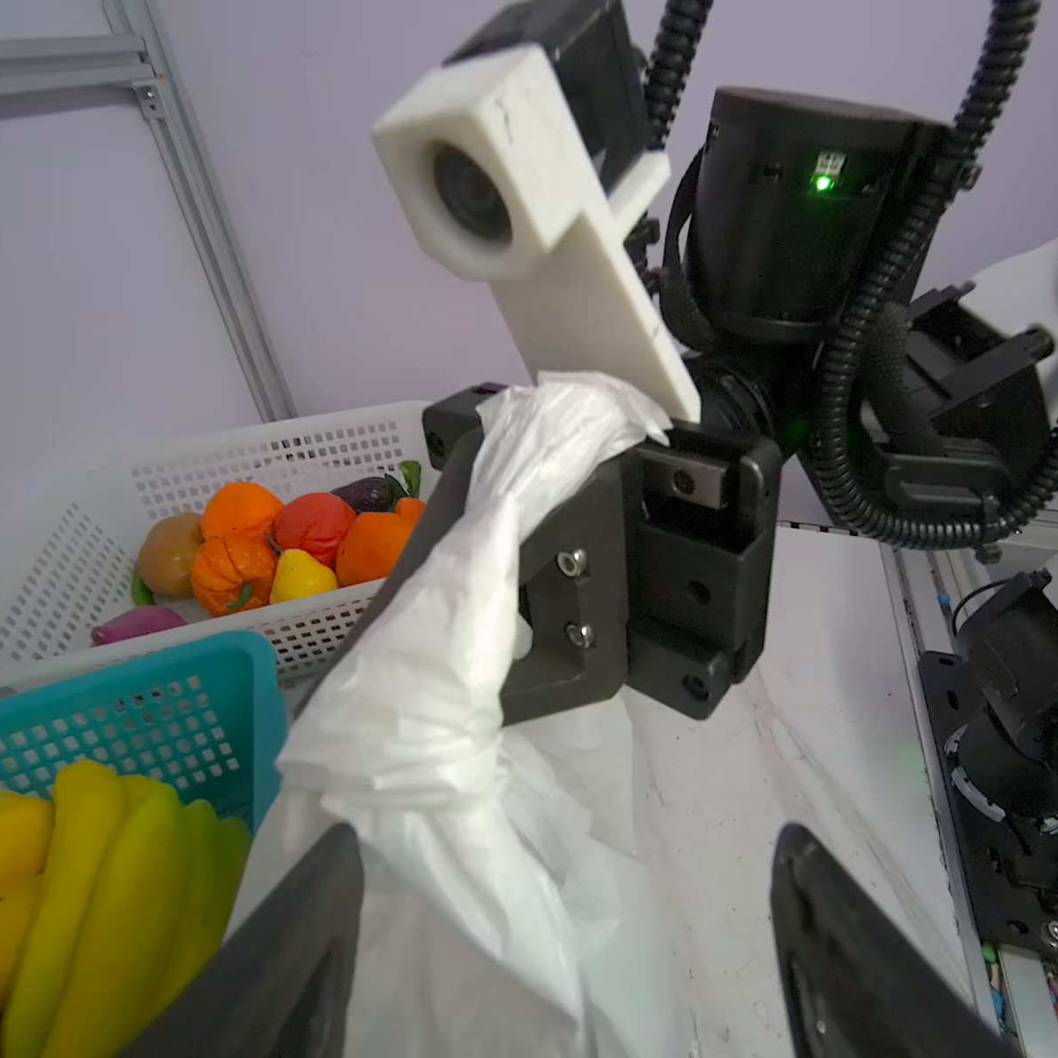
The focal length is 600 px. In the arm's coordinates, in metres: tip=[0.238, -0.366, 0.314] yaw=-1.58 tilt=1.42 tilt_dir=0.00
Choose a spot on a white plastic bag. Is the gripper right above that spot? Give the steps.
White plastic bag: at (457, 825)
Where the gripper would land: (570, 891)
Offset right in the image: about -0.017 m
Offset up in the image: about 0.005 m
Image right, in the arm's axes = (cos(yaw), sin(yaw)) = (cos(-1.58), sin(-1.58)) = (-0.009, -1.000)
Image up, in the arm's axes = (-sin(yaw), cos(yaw)) = (1.000, -0.009)
Move = offset right * image right + offset up * image up = -0.017 * (-0.009, -1.000) + 0.005 * (1.000, -0.009) = (0.005, 0.017) m
Target = tip + move = (0.238, -0.366) + (0.005, 0.017) = (0.243, -0.349) m
Length of the move = sqrt(0.005^2 + 0.017^2) = 0.018 m
Lined up (within 0.02 m)? 0.018 < 0.02, so yes
